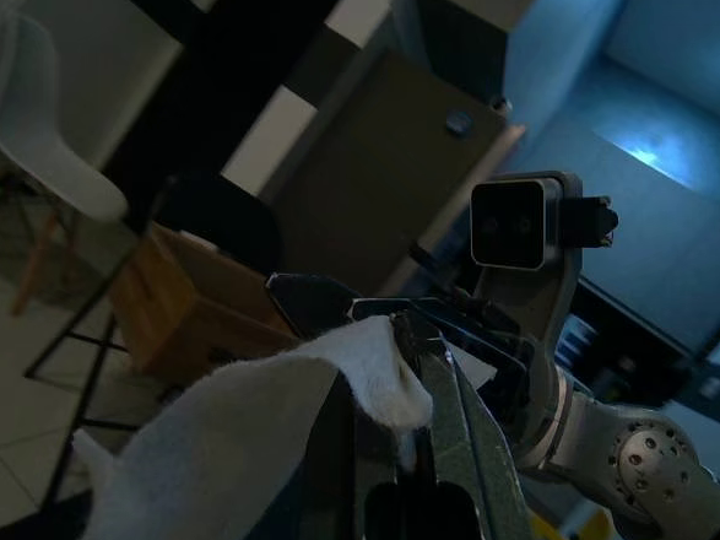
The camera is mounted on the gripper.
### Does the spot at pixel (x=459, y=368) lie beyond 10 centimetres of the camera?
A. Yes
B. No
B.

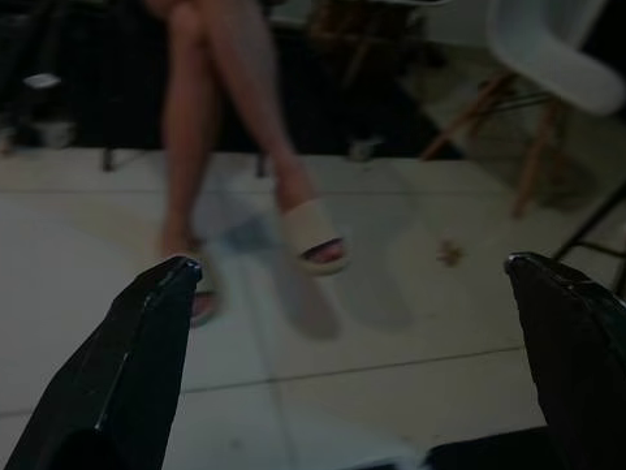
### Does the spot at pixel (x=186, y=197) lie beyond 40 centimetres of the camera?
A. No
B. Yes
B.

